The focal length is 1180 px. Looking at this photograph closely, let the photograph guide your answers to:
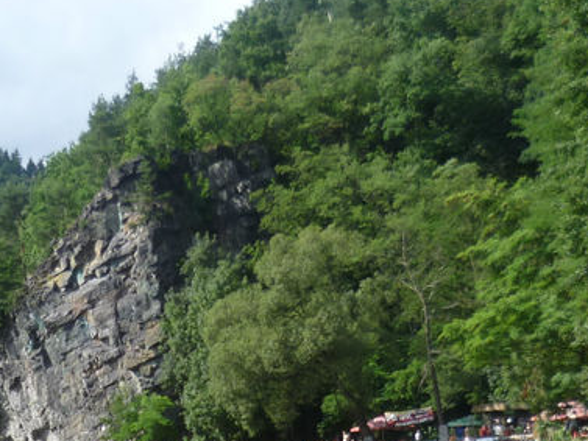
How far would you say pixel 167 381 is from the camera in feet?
259

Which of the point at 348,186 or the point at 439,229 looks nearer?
the point at 439,229

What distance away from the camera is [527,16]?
7954 centimetres

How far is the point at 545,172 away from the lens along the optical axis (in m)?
48.0

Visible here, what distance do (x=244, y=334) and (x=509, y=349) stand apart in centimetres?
1766

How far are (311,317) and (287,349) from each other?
2267 millimetres

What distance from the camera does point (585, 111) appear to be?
3681cm

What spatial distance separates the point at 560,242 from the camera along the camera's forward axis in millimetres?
39481

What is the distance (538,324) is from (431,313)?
19.5 meters

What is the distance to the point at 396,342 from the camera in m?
67.8

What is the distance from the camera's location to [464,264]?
6614 cm

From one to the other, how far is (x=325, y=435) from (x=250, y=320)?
390 inches

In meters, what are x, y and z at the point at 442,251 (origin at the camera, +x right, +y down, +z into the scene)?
(8.01, 1.69, 66.37)

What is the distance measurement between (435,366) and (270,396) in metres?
8.83

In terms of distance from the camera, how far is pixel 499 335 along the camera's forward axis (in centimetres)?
5044

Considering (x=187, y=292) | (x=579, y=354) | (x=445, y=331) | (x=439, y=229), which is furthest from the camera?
(x=187, y=292)

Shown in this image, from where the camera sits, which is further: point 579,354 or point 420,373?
point 420,373

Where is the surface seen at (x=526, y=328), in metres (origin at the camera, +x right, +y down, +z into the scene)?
(9.08, 4.23, 48.33)

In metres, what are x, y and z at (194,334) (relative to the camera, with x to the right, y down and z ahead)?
(-6.42, 7.31, 76.00)

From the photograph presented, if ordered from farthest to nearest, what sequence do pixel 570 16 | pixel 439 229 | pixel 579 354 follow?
pixel 439 229, pixel 579 354, pixel 570 16

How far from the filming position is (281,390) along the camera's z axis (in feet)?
209

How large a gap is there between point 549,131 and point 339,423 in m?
27.8

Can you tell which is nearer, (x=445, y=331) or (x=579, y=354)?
(x=579, y=354)
